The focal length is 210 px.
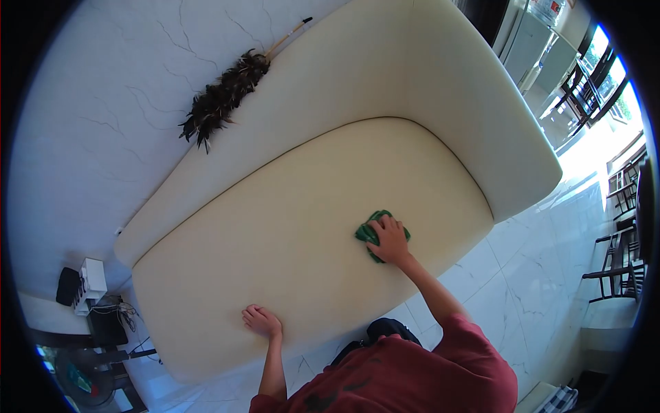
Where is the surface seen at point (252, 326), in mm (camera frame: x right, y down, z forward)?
(-238, 352, 547)

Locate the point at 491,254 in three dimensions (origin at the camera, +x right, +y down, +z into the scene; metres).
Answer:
(0.893, 0.238, 0.900)

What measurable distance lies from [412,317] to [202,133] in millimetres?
1189

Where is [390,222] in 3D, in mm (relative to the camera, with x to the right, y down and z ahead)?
(166, 30, 572)

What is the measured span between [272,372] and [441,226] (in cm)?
65.7

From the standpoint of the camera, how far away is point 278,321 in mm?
568

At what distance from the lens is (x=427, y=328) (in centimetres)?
87.5

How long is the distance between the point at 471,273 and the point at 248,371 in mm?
1129

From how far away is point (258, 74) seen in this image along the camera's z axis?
493mm

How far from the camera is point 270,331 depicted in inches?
21.34

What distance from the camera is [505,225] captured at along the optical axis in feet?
3.02

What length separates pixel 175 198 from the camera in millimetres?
650

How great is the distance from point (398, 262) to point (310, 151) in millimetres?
448

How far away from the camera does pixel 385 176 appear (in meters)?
0.64

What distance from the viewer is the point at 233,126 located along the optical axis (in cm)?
57.7

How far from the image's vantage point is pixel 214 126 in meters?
0.54

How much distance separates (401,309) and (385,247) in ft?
1.87
